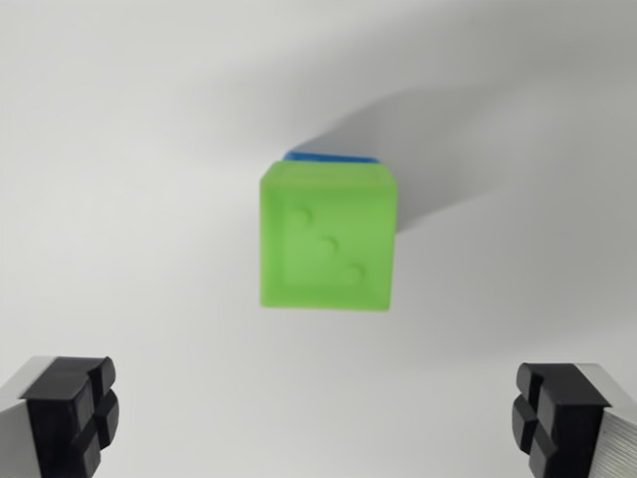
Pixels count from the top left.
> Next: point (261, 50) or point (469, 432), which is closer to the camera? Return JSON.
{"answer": "point (261, 50)"}
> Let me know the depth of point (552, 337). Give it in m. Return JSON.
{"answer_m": 0.326}
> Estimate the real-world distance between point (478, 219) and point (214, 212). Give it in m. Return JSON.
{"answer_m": 0.159}
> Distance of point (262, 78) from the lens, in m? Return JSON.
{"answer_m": 0.281}
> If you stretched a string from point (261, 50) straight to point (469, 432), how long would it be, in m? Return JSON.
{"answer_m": 0.280}
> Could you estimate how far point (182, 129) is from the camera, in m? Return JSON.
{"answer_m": 0.290}
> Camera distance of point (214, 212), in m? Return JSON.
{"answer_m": 0.304}
